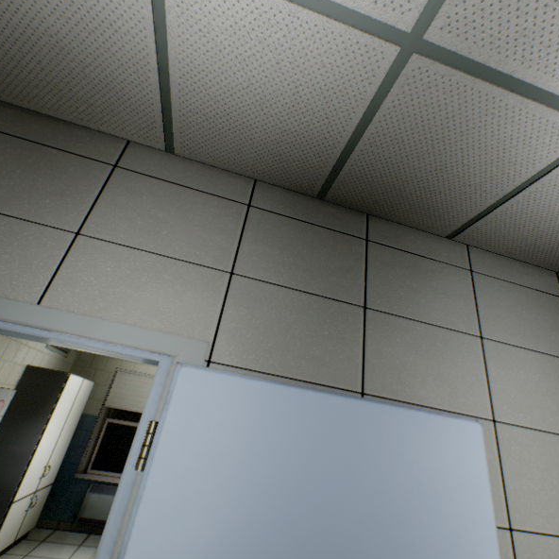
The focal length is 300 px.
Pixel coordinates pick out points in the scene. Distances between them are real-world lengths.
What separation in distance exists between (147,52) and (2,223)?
1085 millimetres

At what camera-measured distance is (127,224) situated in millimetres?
1635

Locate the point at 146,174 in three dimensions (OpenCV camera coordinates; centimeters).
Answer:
(-80, -63, 179)

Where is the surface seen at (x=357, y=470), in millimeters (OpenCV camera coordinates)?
(326, 801, 1284)

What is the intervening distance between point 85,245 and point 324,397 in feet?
4.58

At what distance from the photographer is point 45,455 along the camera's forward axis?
13.4 feet

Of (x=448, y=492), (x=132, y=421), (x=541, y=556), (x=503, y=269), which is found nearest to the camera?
(x=448, y=492)

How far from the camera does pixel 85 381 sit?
4.81m

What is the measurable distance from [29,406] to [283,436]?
4.33 metres

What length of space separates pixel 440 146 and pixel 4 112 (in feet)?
8.02

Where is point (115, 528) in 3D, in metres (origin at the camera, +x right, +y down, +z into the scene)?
(-0.62, 0.93, 1.14)

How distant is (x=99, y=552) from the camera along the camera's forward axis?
110 centimetres

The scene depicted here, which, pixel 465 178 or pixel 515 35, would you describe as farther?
pixel 465 178

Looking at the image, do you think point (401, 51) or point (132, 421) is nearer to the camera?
point (401, 51)

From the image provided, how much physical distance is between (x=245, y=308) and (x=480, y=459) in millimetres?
1296

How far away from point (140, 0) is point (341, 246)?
5.01 feet

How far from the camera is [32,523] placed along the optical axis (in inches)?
167

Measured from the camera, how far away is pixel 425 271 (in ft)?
6.74

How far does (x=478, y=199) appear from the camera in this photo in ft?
6.05

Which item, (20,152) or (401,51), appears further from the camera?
(20,152)

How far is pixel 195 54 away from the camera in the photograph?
4.38ft

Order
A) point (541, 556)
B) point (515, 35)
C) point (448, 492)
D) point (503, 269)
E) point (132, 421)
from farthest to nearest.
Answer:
point (132, 421)
point (503, 269)
point (541, 556)
point (448, 492)
point (515, 35)

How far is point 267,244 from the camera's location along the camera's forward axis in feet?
5.97
